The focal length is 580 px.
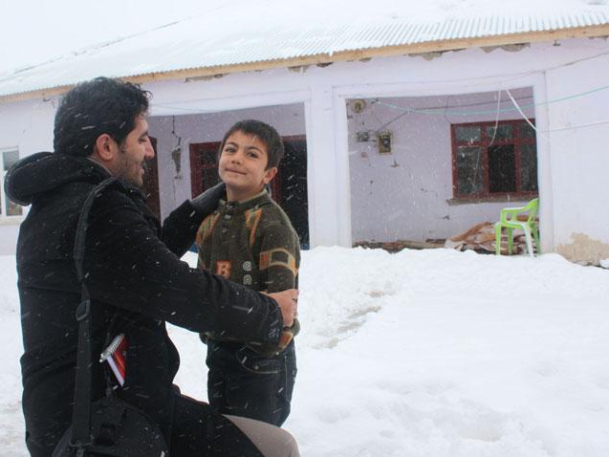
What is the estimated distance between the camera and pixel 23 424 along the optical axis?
3260 mm

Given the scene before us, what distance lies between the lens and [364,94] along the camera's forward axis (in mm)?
9261

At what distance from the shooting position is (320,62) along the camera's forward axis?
9.00 meters

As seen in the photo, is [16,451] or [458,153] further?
[458,153]

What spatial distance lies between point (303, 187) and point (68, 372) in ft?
45.8

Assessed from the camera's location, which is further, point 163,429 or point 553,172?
point 553,172

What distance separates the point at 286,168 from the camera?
14.5 m

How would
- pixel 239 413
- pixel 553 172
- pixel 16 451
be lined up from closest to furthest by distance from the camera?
pixel 239 413, pixel 16 451, pixel 553 172

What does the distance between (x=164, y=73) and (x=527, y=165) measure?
292 inches

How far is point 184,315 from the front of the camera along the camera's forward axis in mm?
1334

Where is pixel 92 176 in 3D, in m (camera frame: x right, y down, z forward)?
(-0.51, -0.13, 1.39)

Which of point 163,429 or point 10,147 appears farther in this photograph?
point 10,147

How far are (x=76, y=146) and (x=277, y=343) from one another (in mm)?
718

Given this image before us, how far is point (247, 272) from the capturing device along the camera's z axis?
199 centimetres

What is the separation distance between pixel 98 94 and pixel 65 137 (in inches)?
5.5

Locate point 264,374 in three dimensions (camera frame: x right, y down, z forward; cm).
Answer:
(-13, 47, 189)

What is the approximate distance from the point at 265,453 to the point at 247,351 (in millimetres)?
403

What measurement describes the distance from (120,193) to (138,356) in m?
0.39

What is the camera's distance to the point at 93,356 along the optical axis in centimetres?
131

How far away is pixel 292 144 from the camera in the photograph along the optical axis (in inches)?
536

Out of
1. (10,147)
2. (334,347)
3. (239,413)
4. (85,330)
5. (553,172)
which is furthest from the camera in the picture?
(10,147)

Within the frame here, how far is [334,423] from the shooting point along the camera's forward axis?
307 cm

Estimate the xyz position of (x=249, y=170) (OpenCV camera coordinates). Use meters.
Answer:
(-0.20, -0.21, 2.11)
